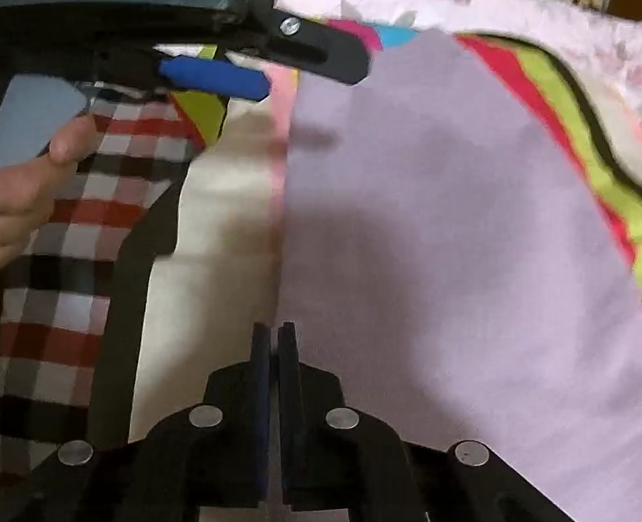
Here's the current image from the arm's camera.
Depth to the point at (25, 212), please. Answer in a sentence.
The distance between the camera and the point at (25, 212) comes out to 4.7 inches.
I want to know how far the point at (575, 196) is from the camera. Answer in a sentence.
The point at (575, 196) appears at a camera distance of 7.9 inches.
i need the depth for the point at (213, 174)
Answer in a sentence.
Looking through the camera, the point at (213, 174) is about 9.5 inches away.
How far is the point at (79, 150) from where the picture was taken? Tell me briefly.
The camera depth at the point at (79, 150) is 4.9 inches.
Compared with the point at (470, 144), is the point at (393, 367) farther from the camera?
no
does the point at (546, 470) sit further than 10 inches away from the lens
no
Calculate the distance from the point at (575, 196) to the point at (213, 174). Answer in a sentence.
In the real scene, the point at (575, 196) and the point at (213, 174) are separated by 8.5 inches, point to point.
